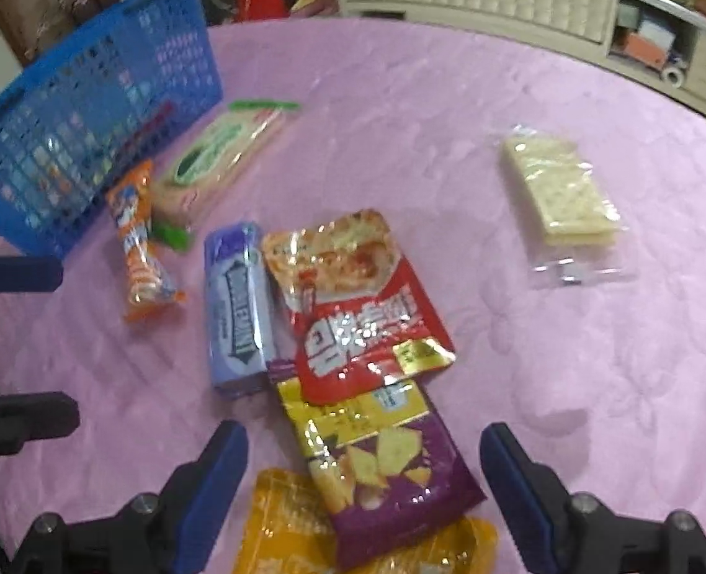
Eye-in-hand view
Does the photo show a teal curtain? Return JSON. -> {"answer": false}
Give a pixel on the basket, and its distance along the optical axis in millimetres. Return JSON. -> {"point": [88, 116], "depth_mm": 182}
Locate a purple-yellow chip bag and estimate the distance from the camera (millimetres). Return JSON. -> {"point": [385, 463], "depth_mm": 107}
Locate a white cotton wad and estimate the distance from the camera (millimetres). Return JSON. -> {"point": null, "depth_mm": null}
